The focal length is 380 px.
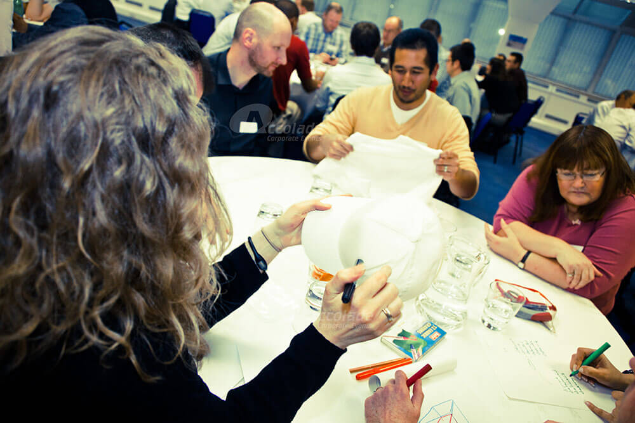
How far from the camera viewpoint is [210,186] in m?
0.73

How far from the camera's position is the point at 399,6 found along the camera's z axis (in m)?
10.1

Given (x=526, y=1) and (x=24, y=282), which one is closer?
(x=24, y=282)

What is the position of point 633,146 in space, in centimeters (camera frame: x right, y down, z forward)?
(405, -84, 487)

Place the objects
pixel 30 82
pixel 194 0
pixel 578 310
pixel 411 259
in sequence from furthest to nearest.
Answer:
pixel 194 0 → pixel 578 310 → pixel 411 259 → pixel 30 82

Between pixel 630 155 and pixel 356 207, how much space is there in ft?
19.2

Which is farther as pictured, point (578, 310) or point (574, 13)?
point (574, 13)

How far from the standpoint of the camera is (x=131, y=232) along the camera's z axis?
566mm

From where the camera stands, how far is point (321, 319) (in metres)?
0.79

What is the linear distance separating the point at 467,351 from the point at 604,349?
0.35m

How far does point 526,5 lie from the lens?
8.16 m

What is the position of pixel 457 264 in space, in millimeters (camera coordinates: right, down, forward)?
(479, 183, 1300)

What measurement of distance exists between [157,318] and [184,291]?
62 millimetres

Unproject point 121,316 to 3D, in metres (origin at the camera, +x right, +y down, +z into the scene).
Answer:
(-0.29, 0.16, 0.56)

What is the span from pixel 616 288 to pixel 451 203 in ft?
6.98

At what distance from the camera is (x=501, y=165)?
19.6 feet

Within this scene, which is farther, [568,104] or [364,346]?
[568,104]

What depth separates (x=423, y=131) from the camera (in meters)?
2.21

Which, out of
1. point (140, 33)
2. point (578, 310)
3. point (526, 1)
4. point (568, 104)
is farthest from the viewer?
point (568, 104)

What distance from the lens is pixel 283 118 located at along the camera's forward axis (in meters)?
3.53

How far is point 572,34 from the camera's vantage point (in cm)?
927

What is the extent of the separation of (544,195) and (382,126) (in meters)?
0.95

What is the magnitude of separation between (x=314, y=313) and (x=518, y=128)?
5902mm
